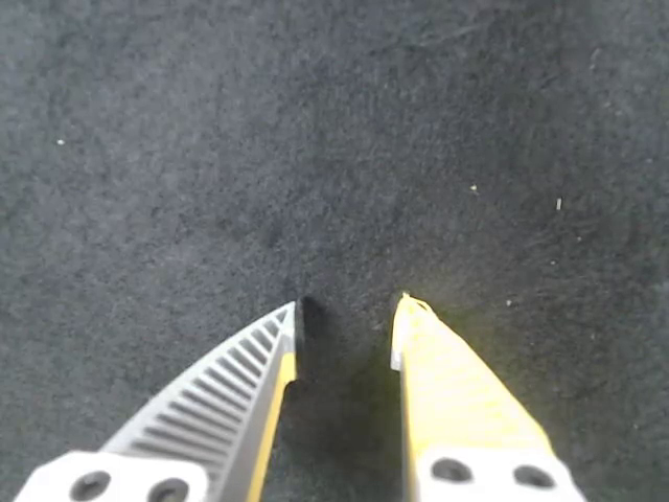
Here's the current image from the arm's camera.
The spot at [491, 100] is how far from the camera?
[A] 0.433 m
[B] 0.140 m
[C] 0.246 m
[B] 0.140 m

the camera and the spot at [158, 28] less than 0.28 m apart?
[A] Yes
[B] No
[A] Yes

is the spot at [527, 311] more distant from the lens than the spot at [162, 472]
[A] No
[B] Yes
[B] Yes

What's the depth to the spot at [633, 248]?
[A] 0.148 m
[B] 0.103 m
[A] 0.148 m

